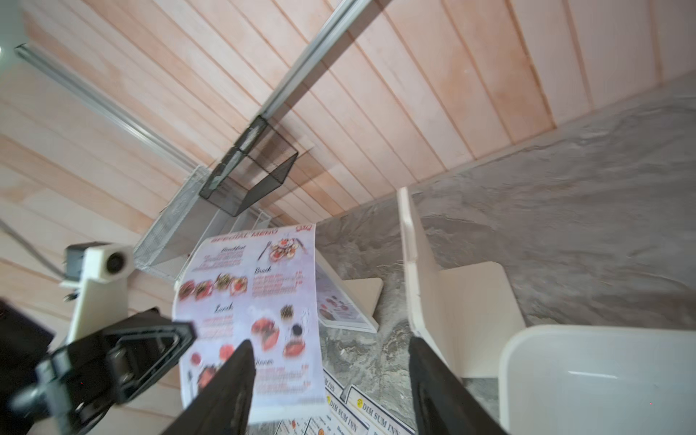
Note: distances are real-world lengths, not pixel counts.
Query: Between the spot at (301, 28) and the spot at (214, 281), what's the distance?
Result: roughly 45.0 centimeters
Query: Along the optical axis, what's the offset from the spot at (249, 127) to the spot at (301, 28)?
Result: roughly -12.9 centimeters
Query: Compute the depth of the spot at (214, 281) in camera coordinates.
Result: roughly 25.2 centimeters
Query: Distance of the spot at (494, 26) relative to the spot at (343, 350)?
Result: roughly 60.8 centimeters
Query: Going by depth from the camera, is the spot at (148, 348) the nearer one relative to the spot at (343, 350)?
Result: yep
